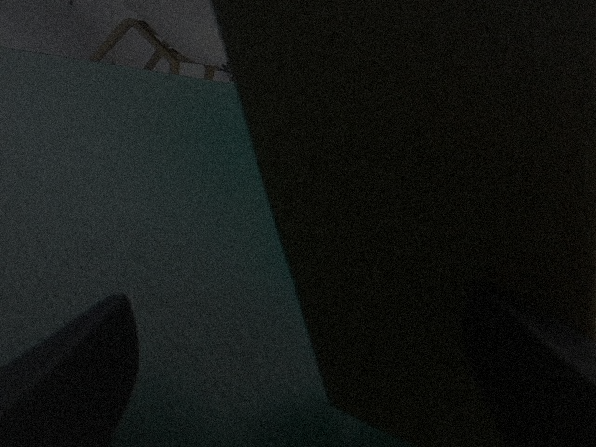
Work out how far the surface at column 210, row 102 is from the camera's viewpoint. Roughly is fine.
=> 0.76 m
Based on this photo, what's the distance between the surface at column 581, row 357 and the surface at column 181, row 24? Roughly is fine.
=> 1.92 m
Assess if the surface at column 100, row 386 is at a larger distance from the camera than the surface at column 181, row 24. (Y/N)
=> N
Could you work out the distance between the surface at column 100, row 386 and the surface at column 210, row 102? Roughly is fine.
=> 0.69 m
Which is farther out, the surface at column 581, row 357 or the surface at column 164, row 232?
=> the surface at column 164, row 232
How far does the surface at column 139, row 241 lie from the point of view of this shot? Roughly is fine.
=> 0.41 m
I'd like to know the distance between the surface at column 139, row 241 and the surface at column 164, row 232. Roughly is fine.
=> 0.03 m
